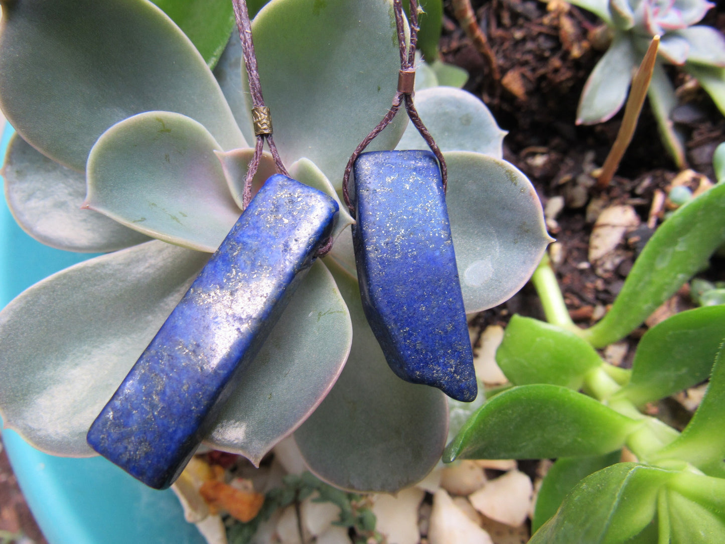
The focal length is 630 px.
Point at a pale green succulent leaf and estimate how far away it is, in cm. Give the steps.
Position in the image: (373, 418)
Endpoints: (333, 263), (384, 490)
Apparent size = sqrt((384 - 333)**2 + (490 - 263)**2) = 233 px
Real size ~ 3.3 cm
Distance = focal length * real size / apparent size = 630 * 3.3 / 233 = 8.9 cm
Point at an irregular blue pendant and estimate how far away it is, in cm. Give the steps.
Position in the image: (213, 333)
Endpoints: (122, 467), (311, 189)
Apparent size = sqrt((311 - 122)**2 + (467 - 189)**2) = 336 px
Real size ~ 3.8 cm
Distance = focal length * real size / apparent size = 630 * 3.8 / 336 = 7.1 cm
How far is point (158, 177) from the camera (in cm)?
8.4
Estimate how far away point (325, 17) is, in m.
0.08
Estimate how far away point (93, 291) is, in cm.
8.6
